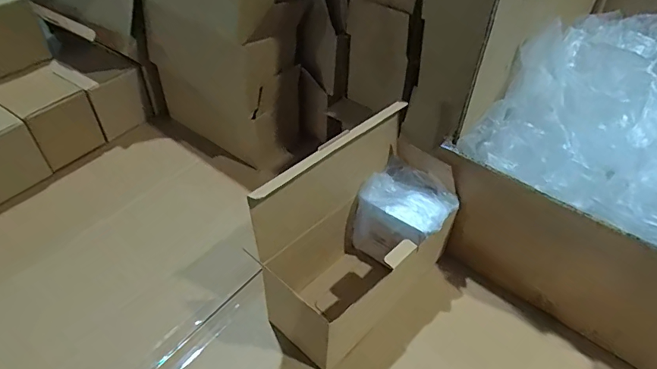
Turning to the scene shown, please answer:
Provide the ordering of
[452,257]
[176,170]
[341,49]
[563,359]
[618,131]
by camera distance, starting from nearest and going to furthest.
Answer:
[618,131] → [563,359] → [452,257] → [341,49] → [176,170]

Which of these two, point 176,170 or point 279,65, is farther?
point 176,170

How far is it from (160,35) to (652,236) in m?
0.675

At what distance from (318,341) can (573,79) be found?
376mm

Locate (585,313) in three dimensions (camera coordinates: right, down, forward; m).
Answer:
(0.264, 0.133, 0.458)

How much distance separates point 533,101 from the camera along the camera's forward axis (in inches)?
18.03

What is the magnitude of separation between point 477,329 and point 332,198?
21.6cm

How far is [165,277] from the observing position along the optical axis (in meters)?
0.517

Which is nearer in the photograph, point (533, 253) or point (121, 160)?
point (533, 253)

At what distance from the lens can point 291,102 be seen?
0.645 metres

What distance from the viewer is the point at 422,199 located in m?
0.486

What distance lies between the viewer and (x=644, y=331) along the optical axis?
42.3cm

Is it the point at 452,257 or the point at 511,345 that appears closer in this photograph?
the point at 511,345

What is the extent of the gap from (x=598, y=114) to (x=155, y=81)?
2.013ft

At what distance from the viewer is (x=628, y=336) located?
43.7cm

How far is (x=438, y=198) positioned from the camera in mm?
480

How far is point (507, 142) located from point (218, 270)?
0.350m

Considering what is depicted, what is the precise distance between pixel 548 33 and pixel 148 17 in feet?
1.743

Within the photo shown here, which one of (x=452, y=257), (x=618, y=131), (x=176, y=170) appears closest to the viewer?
(x=618, y=131)

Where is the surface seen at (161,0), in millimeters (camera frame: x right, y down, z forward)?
(-249, -275, 655)

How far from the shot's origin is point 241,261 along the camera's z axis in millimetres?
526

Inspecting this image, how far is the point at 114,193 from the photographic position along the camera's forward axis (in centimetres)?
60.6

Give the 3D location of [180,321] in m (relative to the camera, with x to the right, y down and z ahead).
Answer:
(-0.161, 0.149, 0.472)
